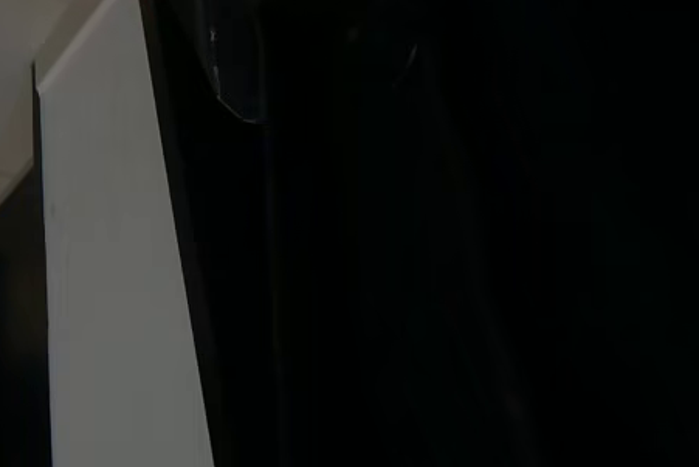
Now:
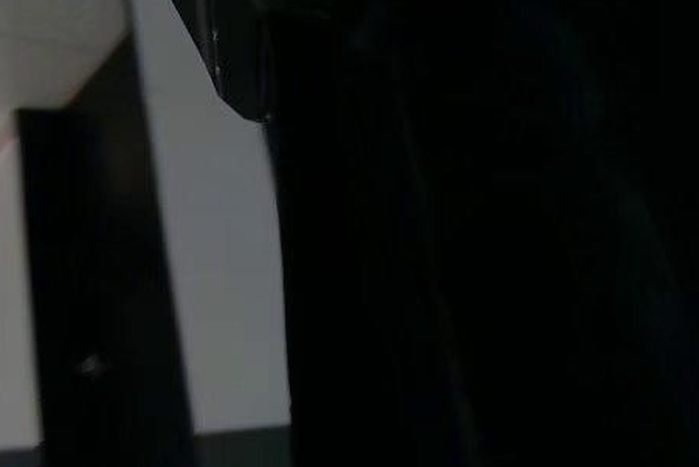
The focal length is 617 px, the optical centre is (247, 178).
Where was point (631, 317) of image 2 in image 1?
on the gripper
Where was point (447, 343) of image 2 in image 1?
on the gripper
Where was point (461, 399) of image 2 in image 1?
on the gripper
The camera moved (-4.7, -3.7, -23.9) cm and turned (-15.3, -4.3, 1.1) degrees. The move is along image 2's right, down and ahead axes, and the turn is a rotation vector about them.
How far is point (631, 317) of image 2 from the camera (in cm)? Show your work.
Same point in image 1: it moves with the camera, so can't triangulate
Depth by eye ≈ 5.0 cm
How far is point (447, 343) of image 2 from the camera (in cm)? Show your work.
Same point in image 1: it moves with the camera, so can't triangulate
Depth by eye ≈ 6.1 cm
